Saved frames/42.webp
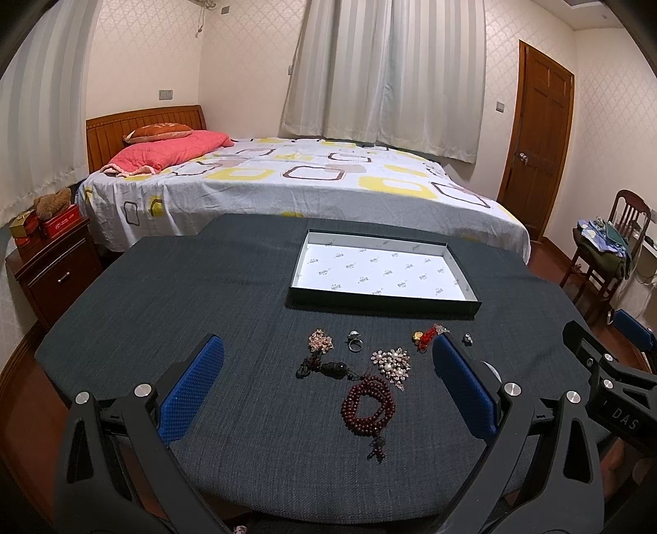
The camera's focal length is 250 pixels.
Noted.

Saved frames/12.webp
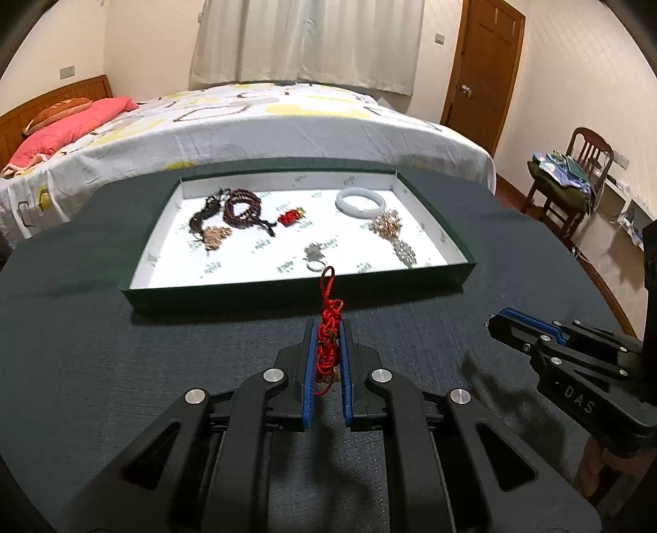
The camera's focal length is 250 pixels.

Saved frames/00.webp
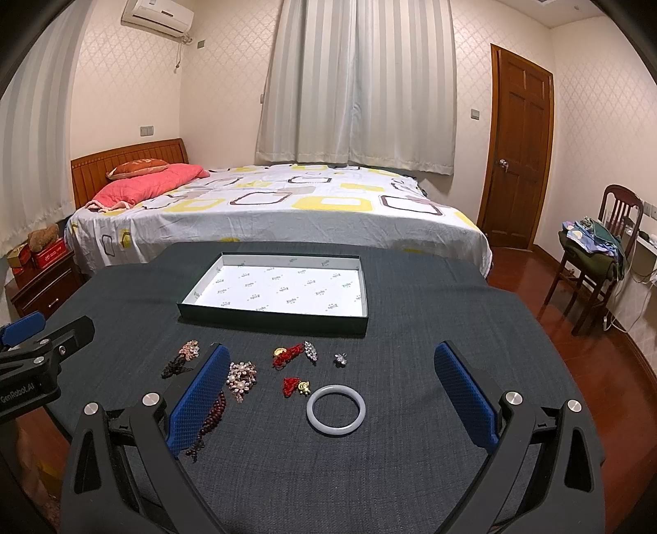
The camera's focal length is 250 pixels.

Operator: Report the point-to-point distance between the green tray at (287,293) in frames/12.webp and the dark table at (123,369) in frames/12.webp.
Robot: Best guess: 15.4 centimeters.
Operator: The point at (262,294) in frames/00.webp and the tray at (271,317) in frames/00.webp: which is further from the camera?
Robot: That would be the point at (262,294) in frames/00.webp.
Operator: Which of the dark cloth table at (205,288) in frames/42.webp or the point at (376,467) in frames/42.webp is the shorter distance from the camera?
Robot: Pretty sure it's the point at (376,467) in frames/42.webp.
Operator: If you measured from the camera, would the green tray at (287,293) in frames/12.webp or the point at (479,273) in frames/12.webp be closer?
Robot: The green tray at (287,293) in frames/12.webp is closer.
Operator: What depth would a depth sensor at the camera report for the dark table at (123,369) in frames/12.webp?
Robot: I'd estimate 13.8 centimeters.
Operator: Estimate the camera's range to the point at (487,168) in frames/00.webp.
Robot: About 180.3 centimeters.
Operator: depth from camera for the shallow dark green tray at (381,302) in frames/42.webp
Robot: 38.0 centimeters from the camera.
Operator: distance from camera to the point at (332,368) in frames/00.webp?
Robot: The point at (332,368) in frames/00.webp sits about 32.5 centimeters away.
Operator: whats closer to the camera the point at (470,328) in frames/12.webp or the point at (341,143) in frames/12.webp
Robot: I'd say the point at (470,328) in frames/12.webp.
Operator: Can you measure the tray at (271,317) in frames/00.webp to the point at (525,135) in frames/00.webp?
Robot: Around 258.0 centimeters, point to point.
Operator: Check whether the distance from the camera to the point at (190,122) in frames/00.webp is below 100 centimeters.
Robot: No
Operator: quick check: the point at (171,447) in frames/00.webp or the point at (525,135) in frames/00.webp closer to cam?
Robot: That's the point at (171,447) in frames/00.webp.
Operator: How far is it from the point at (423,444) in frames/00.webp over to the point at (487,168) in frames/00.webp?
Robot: Close to 234.8 centimeters.
